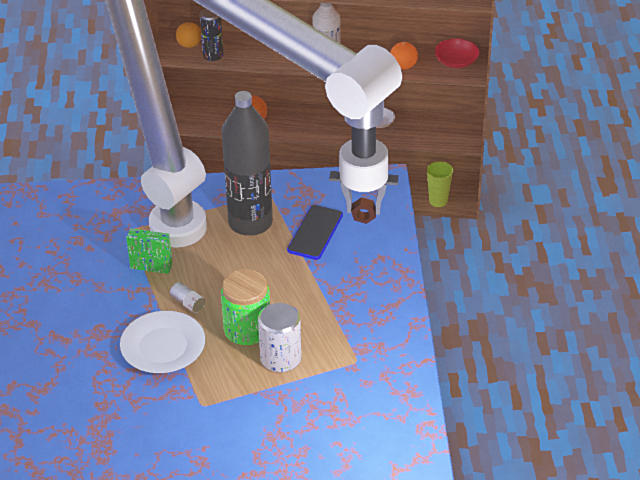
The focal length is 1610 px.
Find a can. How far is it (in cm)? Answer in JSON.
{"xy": [279, 337], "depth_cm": 280.4}
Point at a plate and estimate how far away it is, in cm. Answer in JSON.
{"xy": [162, 341], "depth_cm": 292.6}
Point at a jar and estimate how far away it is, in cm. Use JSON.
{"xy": [243, 305], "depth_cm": 285.0}
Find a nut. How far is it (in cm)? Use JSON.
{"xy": [366, 205], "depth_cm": 272.4}
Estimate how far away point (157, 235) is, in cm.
301.6
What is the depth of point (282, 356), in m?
2.838
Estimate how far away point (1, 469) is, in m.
2.721
